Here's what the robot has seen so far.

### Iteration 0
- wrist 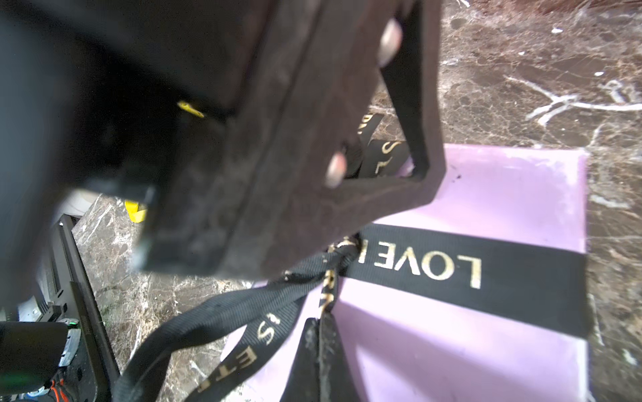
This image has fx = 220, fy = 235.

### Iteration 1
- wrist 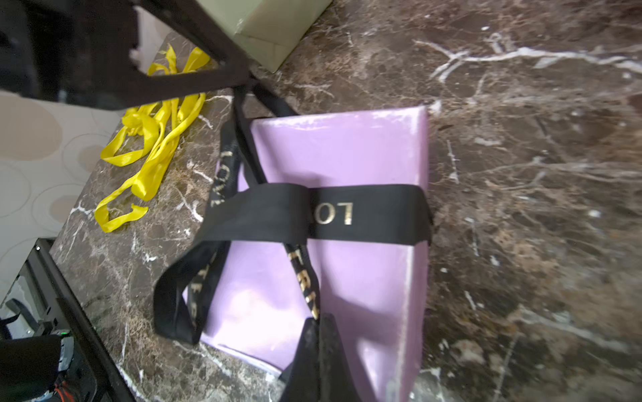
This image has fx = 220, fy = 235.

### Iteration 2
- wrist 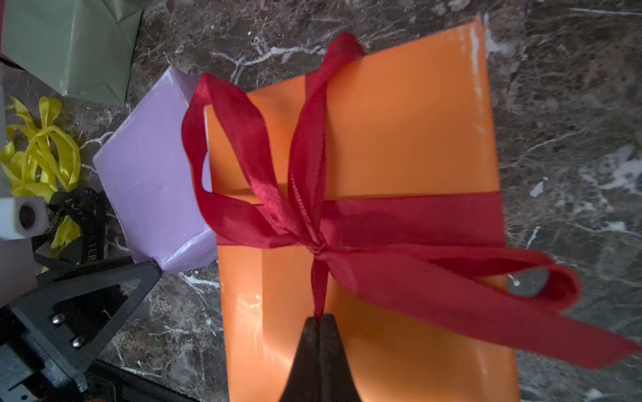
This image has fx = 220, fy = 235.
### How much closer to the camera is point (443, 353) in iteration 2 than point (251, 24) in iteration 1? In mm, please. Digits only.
162

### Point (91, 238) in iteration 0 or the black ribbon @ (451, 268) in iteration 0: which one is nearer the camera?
black ribbon @ (451, 268) in iteration 0

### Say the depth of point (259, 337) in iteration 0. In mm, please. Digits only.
107

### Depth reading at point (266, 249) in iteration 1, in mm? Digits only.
122

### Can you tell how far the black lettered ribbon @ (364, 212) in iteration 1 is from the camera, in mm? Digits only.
106

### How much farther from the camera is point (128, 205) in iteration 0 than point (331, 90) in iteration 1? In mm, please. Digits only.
106

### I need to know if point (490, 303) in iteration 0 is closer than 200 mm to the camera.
Yep.

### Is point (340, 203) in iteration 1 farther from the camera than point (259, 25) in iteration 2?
Nope.

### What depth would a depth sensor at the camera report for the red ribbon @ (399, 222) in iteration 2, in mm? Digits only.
85

